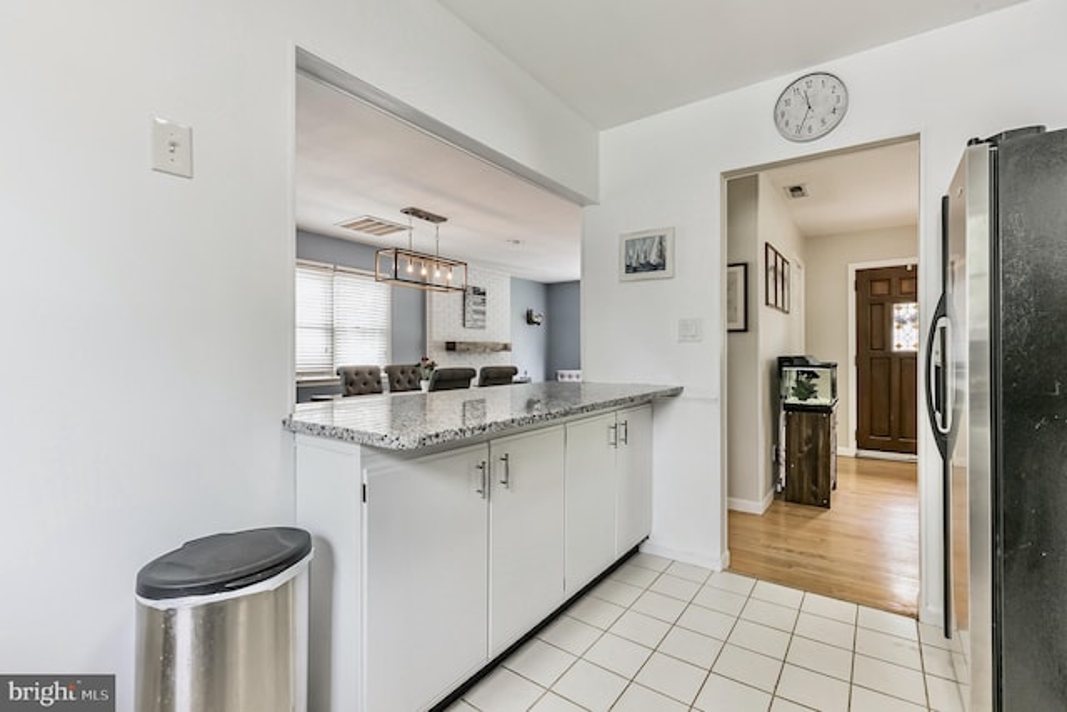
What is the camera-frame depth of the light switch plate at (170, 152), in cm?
122.8
